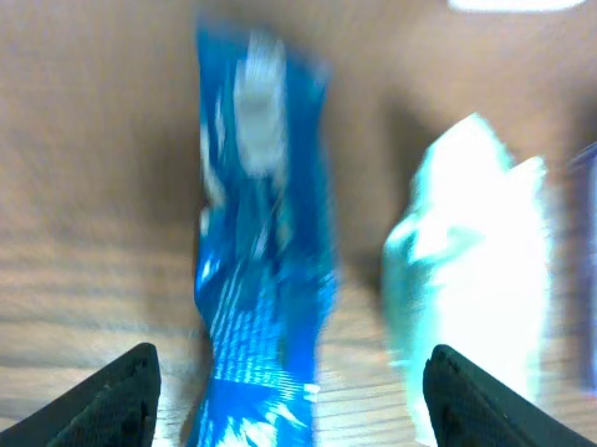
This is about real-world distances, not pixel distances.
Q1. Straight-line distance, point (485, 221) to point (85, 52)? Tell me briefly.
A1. Taking depth into account, point (485, 221) and point (85, 52) are 180mm apart.

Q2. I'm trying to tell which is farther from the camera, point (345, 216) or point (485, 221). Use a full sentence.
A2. Of point (345, 216) and point (485, 221), the more remote from the camera is point (345, 216).

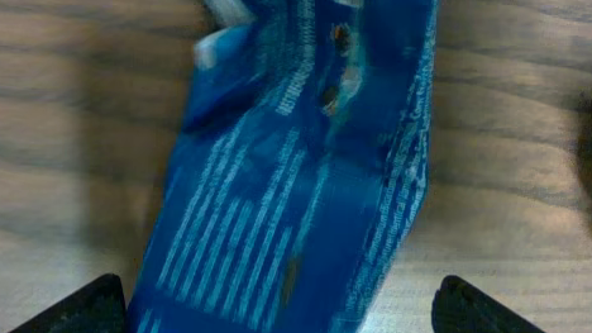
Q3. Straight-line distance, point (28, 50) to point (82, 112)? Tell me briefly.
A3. Taking depth into account, point (28, 50) and point (82, 112) are 19mm apart.

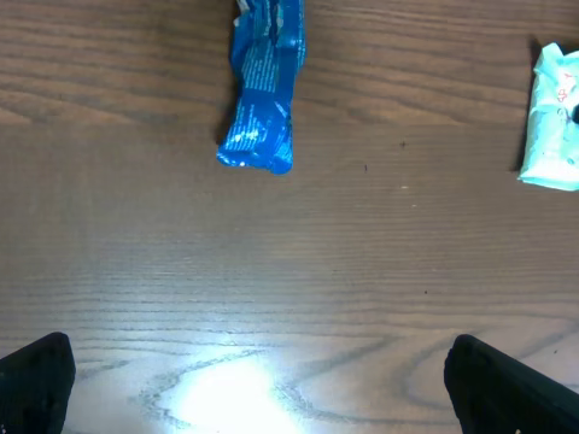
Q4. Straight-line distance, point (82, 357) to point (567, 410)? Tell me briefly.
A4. Taking depth into account, point (82, 357) and point (567, 410) are 308mm apart.

